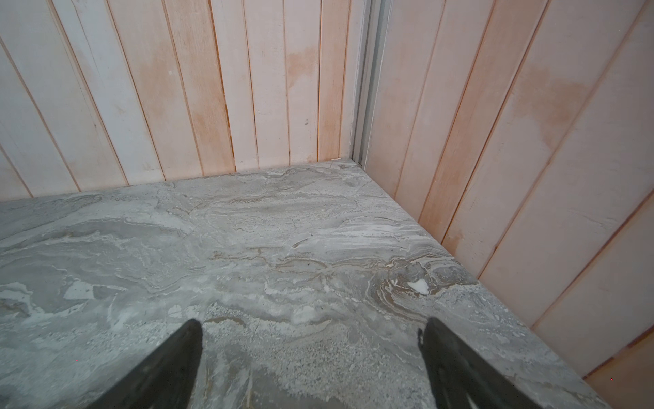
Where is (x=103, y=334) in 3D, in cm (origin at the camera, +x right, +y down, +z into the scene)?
(-18.4, 11.2, 20.2)

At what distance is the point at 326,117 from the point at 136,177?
0.392m

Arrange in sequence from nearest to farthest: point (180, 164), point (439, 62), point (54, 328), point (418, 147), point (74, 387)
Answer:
point (74, 387)
point (54, 328)
point (439, 62)
point (418, 147)
point (180, 164)

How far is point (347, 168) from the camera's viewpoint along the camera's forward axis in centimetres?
47.5

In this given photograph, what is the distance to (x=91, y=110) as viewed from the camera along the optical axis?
1.229 feet

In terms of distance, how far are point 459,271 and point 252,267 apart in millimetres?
243

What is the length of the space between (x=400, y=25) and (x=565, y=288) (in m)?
0.410

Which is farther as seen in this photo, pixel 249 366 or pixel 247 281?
pixel 247 281

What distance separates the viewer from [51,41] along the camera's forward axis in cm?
32.6

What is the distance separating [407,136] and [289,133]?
235mm

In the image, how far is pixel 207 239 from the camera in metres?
0.301

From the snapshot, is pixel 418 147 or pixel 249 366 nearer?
pixel 249 366

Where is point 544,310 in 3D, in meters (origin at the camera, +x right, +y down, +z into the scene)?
(0.260, 0.115, 0.254)

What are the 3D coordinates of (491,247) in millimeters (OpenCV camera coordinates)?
(237, 58, 300)

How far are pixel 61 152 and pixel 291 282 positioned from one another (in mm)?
452

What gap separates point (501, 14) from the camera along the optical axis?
25.4 cm

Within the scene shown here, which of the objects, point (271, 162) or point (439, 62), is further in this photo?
point (271, 162)

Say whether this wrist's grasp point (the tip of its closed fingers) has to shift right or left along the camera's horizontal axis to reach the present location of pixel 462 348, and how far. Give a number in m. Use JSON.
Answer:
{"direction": "right", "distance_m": 0.053}

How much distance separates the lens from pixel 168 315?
0.218 metres

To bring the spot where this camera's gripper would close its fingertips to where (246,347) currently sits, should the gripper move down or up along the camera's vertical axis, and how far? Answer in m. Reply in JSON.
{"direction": "down", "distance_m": 0.068}

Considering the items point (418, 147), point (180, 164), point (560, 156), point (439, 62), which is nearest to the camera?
point (560, 156)

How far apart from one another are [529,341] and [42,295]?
1.554 ft

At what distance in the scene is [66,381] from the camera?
0.572ft

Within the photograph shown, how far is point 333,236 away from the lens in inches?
12.19

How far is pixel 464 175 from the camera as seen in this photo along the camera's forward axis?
12.65 inches

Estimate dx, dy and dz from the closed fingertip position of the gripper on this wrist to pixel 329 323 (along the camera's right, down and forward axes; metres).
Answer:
(0.018, 0.059, 0.121)

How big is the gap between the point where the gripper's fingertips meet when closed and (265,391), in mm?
121
